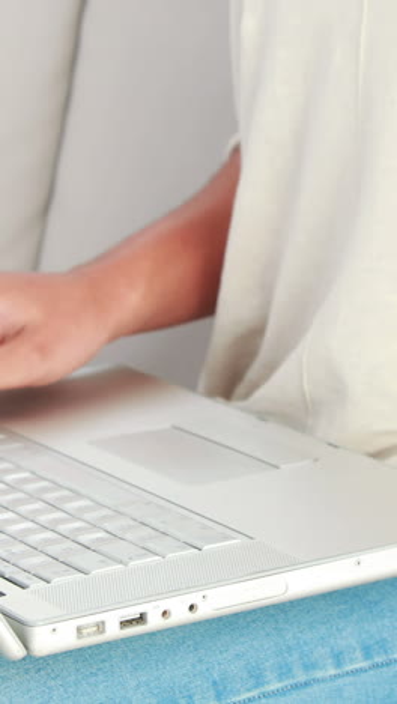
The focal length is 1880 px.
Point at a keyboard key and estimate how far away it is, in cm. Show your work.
Position in the image: (86, 560)
Edges: (59, 552), (119, 566)
Size in pixels = √((119 - 59)² + (566 - 552)²) = 62 px
True size ≈ 2.8 cm
Depth = focal length · true size / size in pixels = 1880 · 2.8 / 62 = 84.9 cm
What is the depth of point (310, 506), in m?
0.933
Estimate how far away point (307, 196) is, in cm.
112.0
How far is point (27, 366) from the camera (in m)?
1.067
